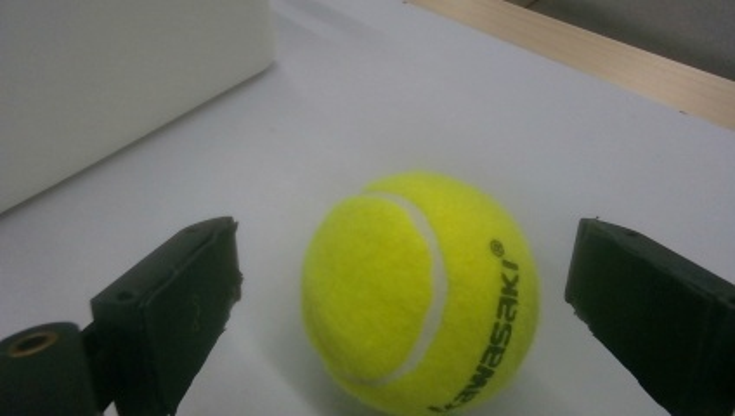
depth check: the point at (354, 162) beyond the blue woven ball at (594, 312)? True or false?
There isn't a blue woven ball in this view.
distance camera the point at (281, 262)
6.1 in
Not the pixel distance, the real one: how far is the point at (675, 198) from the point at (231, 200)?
8.1 in
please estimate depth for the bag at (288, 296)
I don't see any bag in this image.
